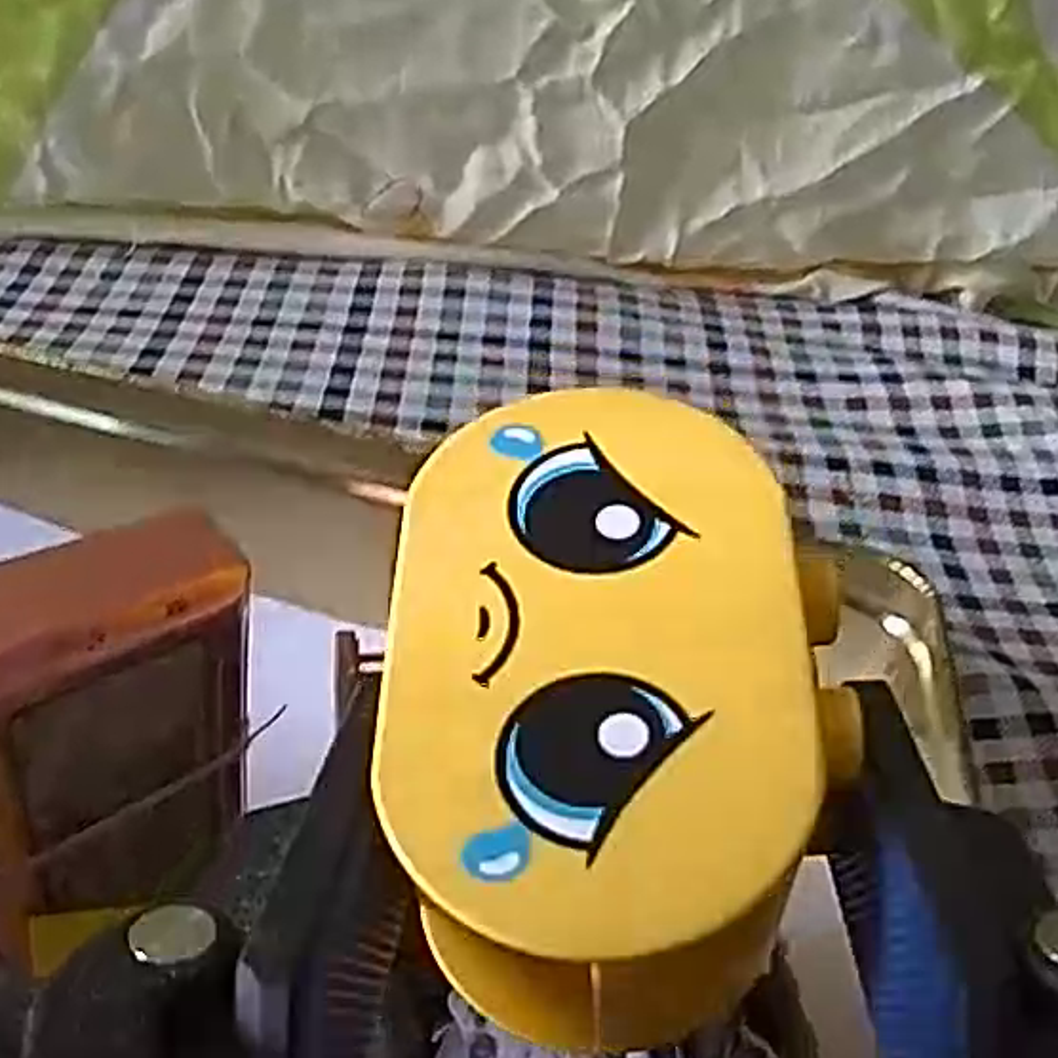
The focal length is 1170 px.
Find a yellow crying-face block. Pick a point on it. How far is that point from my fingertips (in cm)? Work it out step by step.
Where the fingertips would meet: pixel (623, 731), depth ≈ 12.9 cm
Yellow crying-face block: pixel (596, 777), depth ≈ 9.3 cm
Forward = object depth − fingertip depth = 9.3 − 12.9 = -3.6 cm
Right of the fingertips ≈ -0.3 cm
Down from the fingertips ≈ -0.6 cm
Total distance = √(forward² + right² + down²) = √((-3.6)² + (-0.3)² + (-0.6)²) = 3.7 cm
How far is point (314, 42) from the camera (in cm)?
33.2
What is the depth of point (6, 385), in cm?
21.7
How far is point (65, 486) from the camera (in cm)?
22.6
